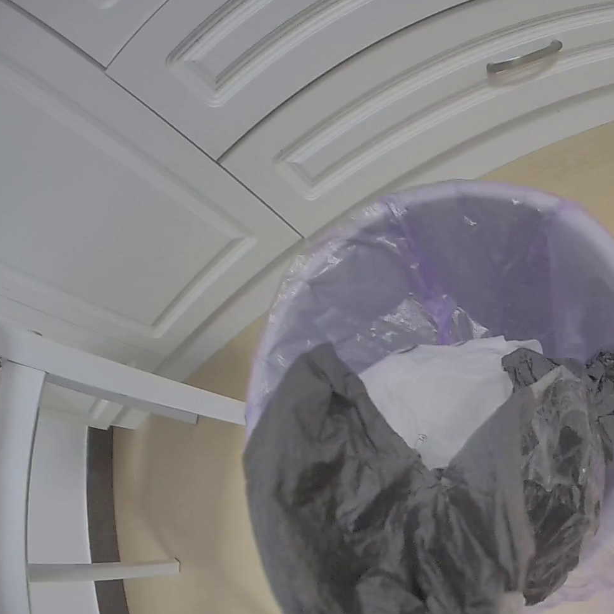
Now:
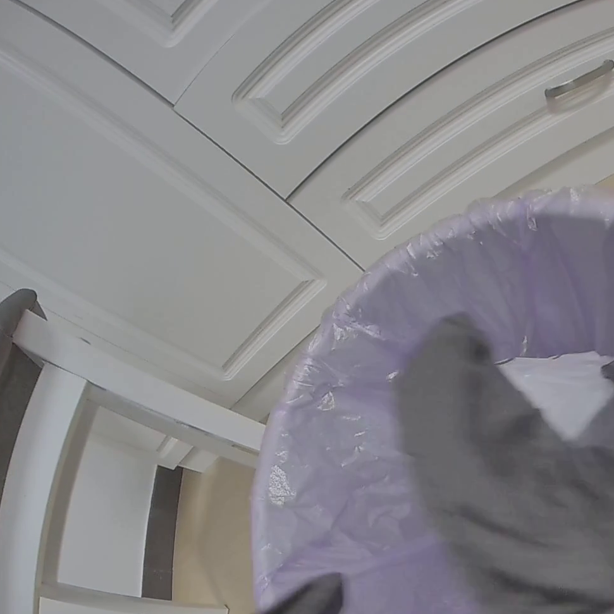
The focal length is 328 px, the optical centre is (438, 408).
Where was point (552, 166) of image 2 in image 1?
[486, 136]
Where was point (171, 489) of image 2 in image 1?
[103, 449]
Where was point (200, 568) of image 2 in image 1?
[144, 525]
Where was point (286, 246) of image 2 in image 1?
[216, 206]
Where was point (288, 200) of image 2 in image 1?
[219, 162]
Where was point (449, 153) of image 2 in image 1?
[384, 119]
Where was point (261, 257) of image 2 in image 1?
[191, 217]
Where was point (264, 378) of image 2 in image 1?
[194, 333]
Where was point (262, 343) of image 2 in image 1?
[192, 299]
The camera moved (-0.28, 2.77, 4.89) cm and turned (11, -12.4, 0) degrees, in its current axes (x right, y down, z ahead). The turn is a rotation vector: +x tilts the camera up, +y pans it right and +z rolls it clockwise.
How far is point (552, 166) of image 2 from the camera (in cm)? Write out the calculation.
Same point in image 1: (486, 136)
Lens distortion: too large to triangulate
Estimated depth: about 39.5 cm
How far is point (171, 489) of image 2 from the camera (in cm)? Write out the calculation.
Same point in image 1: (103, 449)
Lens distortion: too large to triangulate
Estimated depth: about 88.5 cm
